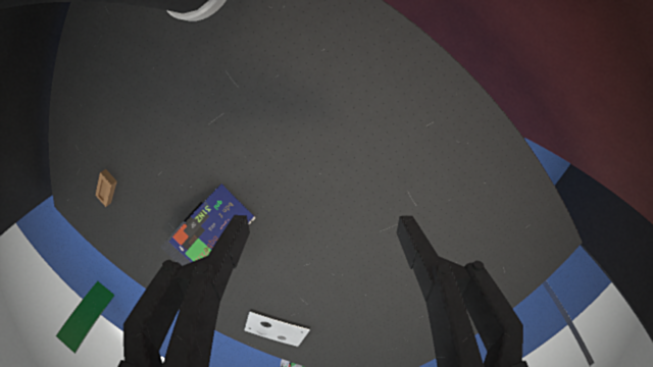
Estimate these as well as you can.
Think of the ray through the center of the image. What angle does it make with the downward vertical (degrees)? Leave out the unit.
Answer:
26
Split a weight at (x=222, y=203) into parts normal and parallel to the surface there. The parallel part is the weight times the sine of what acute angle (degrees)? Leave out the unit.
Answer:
47
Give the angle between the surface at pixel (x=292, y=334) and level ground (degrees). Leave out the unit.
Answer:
0
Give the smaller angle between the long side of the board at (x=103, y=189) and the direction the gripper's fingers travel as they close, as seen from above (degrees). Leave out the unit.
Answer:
46
